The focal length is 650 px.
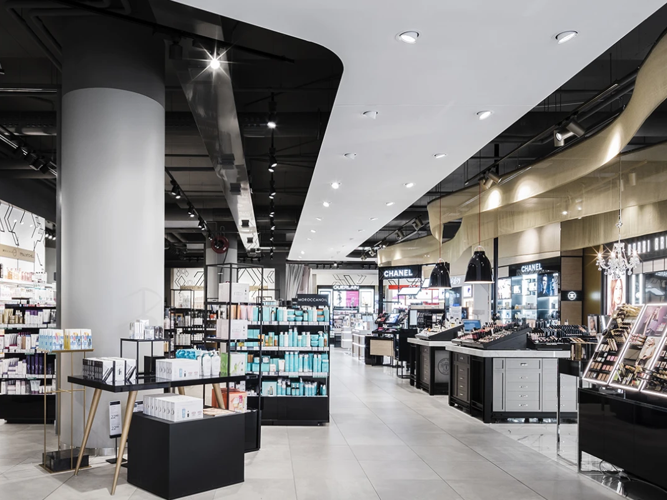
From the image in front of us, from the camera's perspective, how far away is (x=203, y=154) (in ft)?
41.1

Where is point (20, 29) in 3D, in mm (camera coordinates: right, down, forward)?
(-3373, -2384, 6689)

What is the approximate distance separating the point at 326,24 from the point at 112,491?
3.88 meters

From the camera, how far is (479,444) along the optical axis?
24.7 ft

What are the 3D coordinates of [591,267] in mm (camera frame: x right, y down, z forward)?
(5311, 372, 14232)

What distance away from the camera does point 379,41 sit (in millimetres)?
4549

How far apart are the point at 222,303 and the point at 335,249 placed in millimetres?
14098

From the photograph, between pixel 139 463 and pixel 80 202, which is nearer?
pixel 139 463

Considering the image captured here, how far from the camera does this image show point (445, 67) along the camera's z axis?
508 centimetres

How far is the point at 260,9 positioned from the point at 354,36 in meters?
0.74

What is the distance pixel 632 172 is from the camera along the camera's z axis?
9.00 meters

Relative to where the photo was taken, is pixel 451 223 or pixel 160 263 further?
pixel 451 223

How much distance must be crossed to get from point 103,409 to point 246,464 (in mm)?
1513

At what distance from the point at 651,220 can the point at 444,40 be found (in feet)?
23.7

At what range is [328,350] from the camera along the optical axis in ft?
29.2

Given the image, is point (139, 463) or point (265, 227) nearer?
point (139, 463)

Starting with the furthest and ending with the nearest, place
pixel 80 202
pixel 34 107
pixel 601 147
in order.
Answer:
pixel 34 107
pixel 601 147
pixel 80 202

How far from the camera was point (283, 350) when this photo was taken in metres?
8.66

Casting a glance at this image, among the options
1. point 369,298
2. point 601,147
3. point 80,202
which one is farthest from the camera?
point 369,298

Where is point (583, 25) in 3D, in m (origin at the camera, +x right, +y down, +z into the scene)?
(1.58, -1.43, 4.35)

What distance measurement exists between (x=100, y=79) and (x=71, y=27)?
67cm

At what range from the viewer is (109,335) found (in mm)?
6162

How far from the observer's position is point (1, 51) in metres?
7.31
